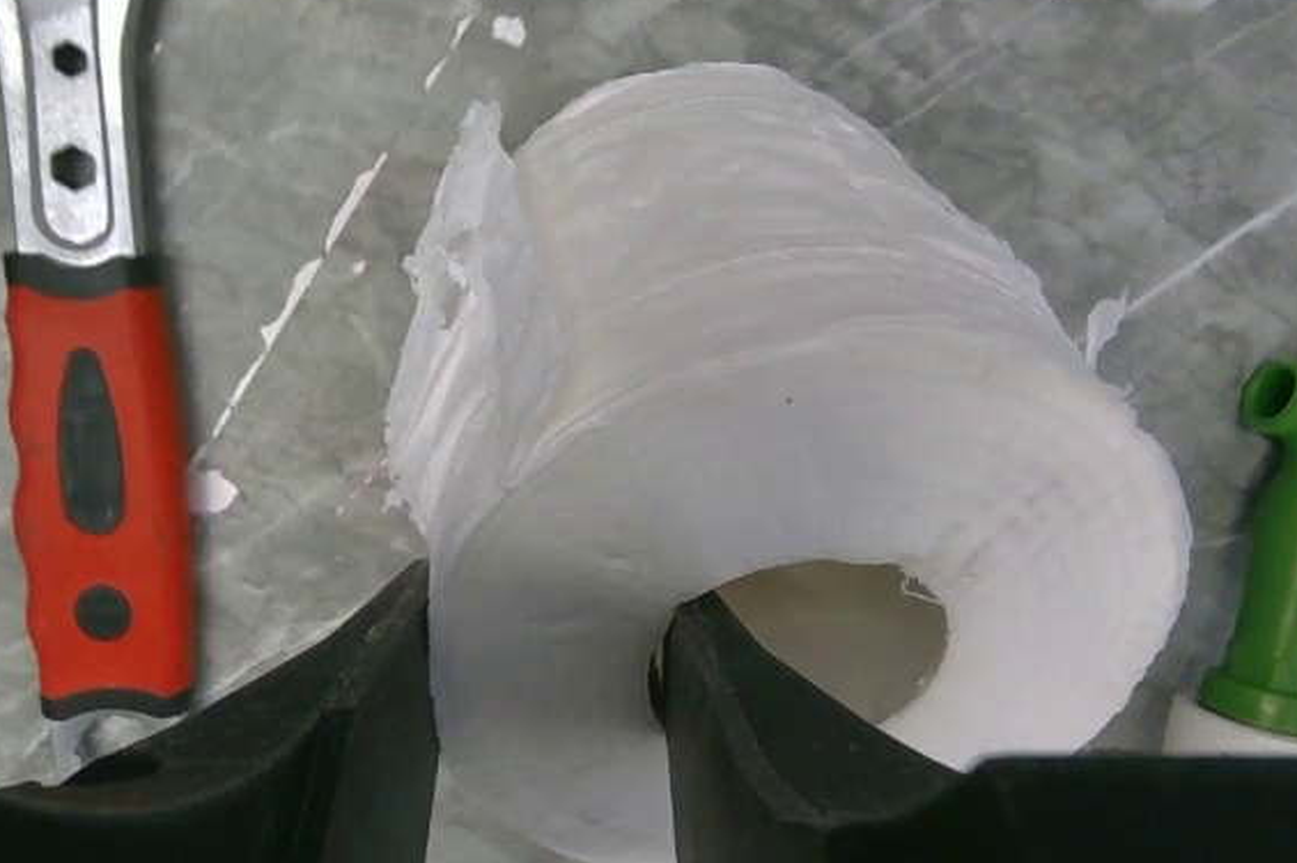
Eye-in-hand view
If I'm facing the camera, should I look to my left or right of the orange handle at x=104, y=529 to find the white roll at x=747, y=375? left
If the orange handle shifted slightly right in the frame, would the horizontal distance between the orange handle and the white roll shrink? yes
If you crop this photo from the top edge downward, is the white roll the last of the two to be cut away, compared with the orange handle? no
